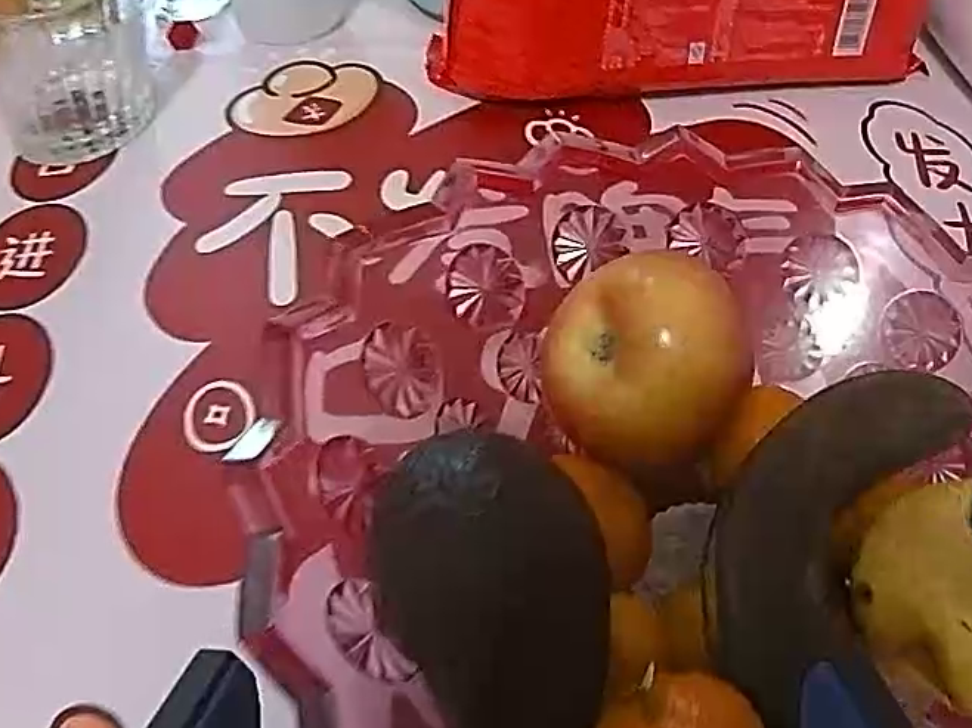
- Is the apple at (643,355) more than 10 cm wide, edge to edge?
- No
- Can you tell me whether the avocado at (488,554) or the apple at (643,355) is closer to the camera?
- The avocado
